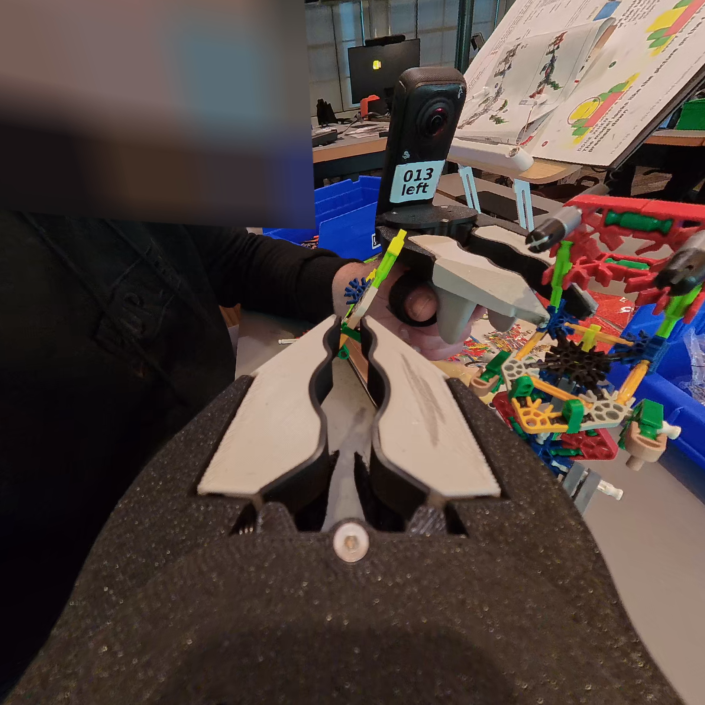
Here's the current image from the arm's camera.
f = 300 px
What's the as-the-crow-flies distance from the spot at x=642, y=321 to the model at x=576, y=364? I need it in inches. 7.5
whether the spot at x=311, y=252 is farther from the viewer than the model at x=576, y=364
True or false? true
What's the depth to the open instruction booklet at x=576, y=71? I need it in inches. 13.5
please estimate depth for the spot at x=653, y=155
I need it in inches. 56.7
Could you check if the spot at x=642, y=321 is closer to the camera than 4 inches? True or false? false
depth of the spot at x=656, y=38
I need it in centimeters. 28.9
